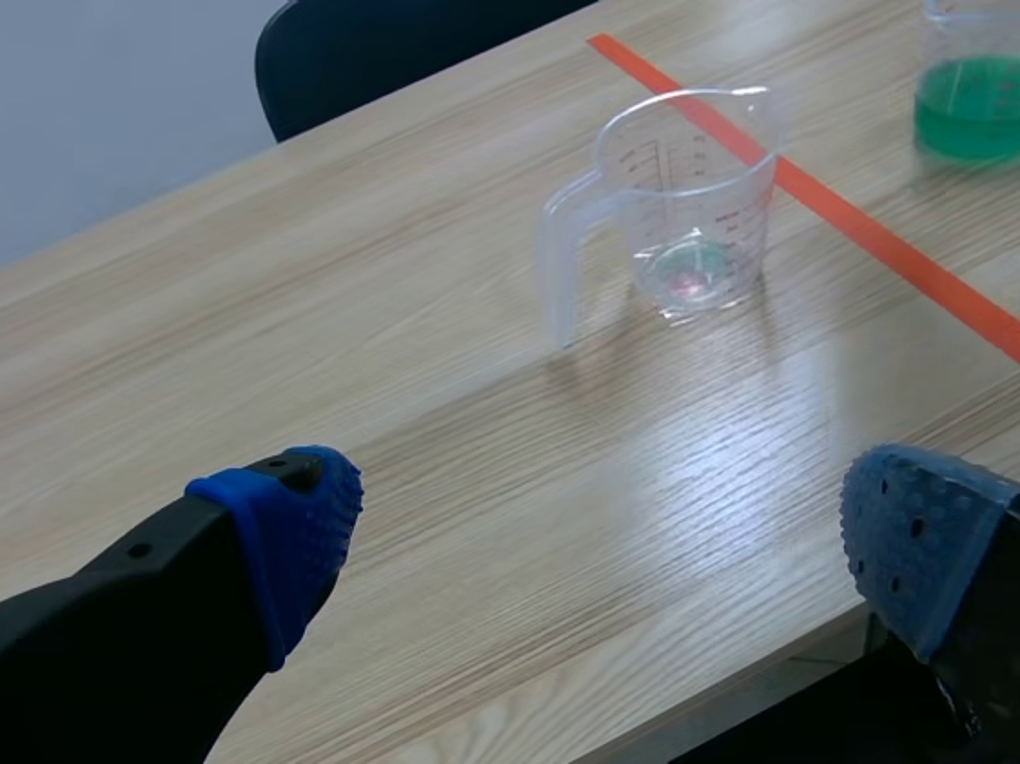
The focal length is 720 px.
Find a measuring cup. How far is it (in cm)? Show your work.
Pixel: (686, 200)
Opposite edges: (541, 239), (772, 181)
Size in pixels = sqrt((772 - 541)^2 + (239 - 181)^2) = 238 px
Physical size: about 11.3 cm
Distance = focal length * physical size / size in pixels = 720 * 11.3 / 238 = 34.2 cm
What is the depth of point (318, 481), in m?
0.104
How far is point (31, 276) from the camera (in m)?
0.586
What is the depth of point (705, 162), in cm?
38.6
